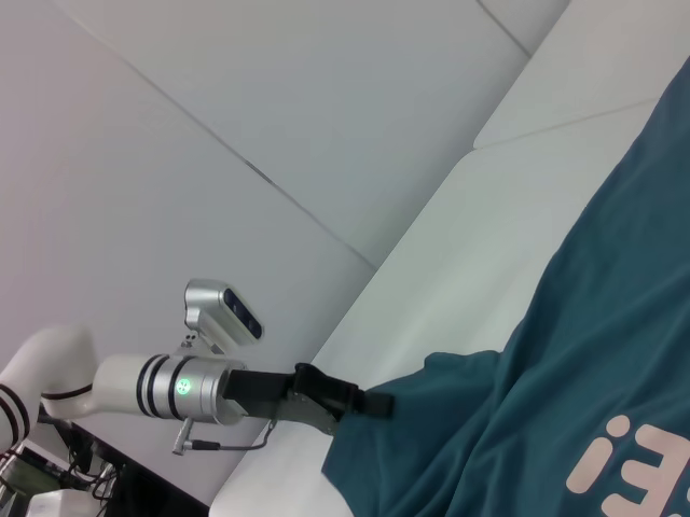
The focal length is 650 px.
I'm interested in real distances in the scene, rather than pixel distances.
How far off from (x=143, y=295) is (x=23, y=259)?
0.148 meters

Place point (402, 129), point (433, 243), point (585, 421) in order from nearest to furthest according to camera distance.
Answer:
1. point (585, 421)
2. point (433, 243)
3. point (402, 129)

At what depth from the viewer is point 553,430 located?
39.8 cm

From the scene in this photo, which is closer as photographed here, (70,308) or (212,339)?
(212,339)

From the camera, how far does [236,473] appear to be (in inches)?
33.35

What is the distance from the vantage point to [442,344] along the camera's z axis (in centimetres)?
61.9

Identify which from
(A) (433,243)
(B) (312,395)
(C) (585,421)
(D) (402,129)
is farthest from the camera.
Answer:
(D) (402,129)

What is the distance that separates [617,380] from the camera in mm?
386

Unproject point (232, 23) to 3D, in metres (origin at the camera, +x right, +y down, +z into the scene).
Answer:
(-0.159, -0.319, 0.880)

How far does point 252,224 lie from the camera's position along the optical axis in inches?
35.62

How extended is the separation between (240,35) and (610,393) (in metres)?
0.698

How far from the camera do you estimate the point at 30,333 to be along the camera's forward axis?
802 millimetres

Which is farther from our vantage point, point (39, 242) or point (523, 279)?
point (39, 242)

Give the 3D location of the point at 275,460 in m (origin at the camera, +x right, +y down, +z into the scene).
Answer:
(-0.088, 0.233, 0.765)

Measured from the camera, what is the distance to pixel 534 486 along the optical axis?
1.261 ft

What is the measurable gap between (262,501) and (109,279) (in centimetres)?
34.2

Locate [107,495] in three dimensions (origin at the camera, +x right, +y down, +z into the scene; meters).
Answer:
(-0.601, 0.580, 1.627)

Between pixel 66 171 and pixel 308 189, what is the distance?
31.3cm

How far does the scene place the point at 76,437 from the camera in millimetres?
1600

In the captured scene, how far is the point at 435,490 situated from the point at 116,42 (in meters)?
0.682

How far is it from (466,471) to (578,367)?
0.329 feet

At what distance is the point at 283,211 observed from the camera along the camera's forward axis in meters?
0.917

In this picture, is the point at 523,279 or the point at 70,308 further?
the point at 70,308
